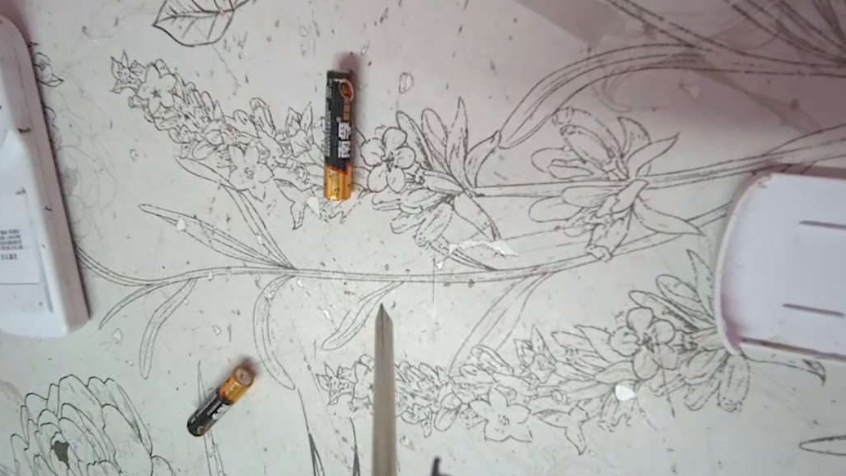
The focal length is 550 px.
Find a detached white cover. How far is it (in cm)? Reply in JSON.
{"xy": [816, 268], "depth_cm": 15.4}
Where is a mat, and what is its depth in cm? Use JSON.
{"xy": [101, 162], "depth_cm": 25.7}
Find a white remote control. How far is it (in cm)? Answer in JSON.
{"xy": [9, 195], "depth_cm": 26.3}
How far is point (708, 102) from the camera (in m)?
0.16
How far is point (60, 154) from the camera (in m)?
0.27
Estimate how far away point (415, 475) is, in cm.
22.2
